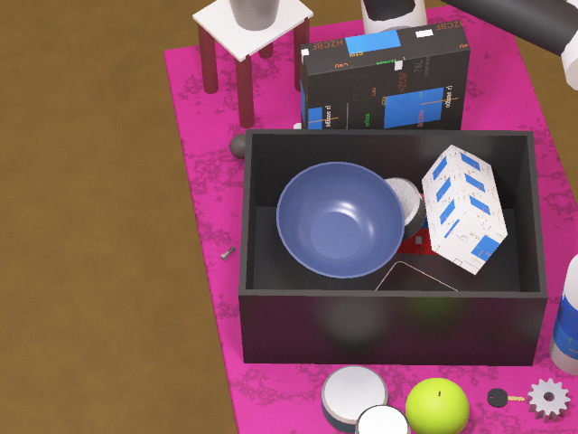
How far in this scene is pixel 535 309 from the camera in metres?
1.903

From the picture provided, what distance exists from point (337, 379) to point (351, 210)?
0.725ft

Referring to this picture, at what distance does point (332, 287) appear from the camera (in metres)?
2.091

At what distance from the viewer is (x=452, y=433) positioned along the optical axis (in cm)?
191.9

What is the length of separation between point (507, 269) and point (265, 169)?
14.13 inches

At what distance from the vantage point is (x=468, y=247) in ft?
6.230

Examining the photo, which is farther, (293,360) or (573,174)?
(573,174)

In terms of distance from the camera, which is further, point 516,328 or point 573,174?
point 573,174

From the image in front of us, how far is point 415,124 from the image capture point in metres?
2.074

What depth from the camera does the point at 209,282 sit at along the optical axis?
6.899 feet

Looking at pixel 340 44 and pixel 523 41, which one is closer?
pixel 340 44

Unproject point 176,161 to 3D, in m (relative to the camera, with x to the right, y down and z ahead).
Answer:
(-0.246, -0.121, 3.356)

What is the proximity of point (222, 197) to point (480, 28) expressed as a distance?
1.642ft

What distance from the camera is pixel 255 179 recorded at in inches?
83.33

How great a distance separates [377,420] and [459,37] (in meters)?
0.508

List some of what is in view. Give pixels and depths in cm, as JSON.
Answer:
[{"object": "key", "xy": [500, 398], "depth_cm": 199.0}, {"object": "can", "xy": [351, 395], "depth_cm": 196.0}]

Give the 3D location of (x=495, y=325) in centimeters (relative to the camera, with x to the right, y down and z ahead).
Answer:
(26.0, 13.6, 193.5)

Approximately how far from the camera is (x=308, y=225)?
1.993 meters
